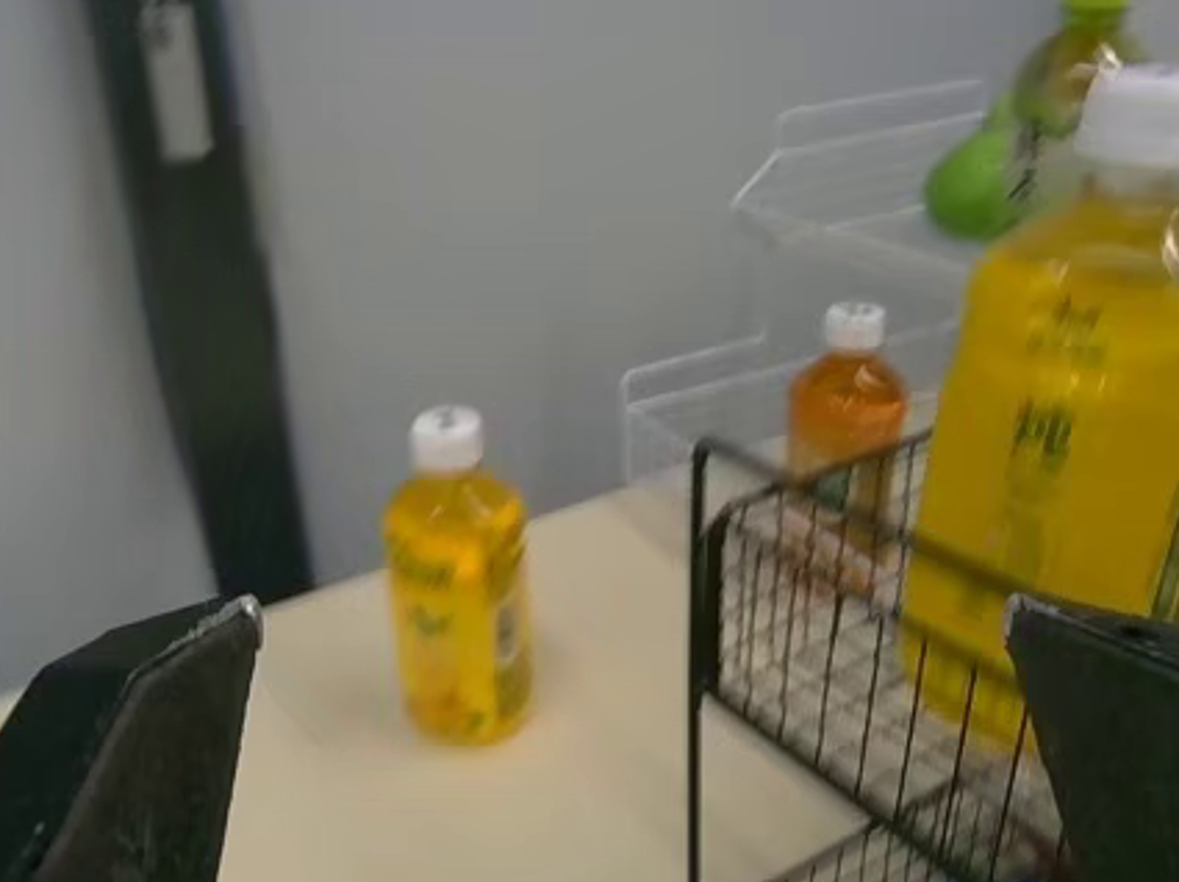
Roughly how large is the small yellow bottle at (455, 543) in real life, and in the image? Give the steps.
Physical span ~ 15.9 cm
Edges: (449, 405), (464, 743)
Span in pixels = sqrt((464 - 449)**2 + (743 - 405)**2) = 338 px
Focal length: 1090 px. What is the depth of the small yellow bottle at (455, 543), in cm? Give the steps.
Depth = focal length * physical span / span in pixels = 1090 * 15.9 / 338 = 51.3 cm
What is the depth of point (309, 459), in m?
0.779
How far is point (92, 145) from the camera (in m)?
0.622
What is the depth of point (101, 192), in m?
0.635
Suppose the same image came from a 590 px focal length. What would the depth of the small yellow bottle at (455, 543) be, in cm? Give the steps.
Depth = focal length * physical span / span in pixels = 590 * 15.9 / 338 = 27.8 cm
